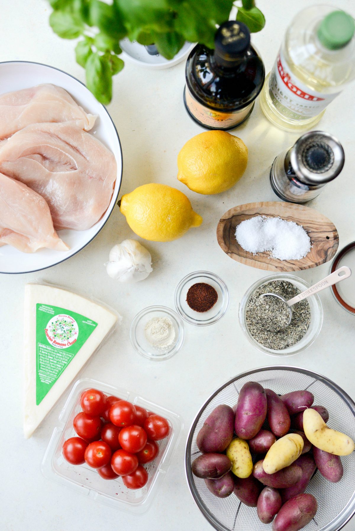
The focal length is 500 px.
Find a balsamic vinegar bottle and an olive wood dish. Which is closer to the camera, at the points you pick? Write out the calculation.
Balsamic vinegar bottle: at (224, 79), depth ≈ 44.7 cm
Olive wood dish: at (289, 214), depth ≈ 54.2 cm
Depths: 44.7 < 54.2
Closer: balsamic vinegar bottle
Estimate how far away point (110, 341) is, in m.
0.576
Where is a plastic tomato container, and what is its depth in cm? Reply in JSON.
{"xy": [90, 475], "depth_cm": 55.0}
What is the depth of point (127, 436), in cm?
50.2
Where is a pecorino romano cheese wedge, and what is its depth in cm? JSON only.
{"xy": [57, 344], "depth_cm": 57.0}
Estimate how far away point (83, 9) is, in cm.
35.8
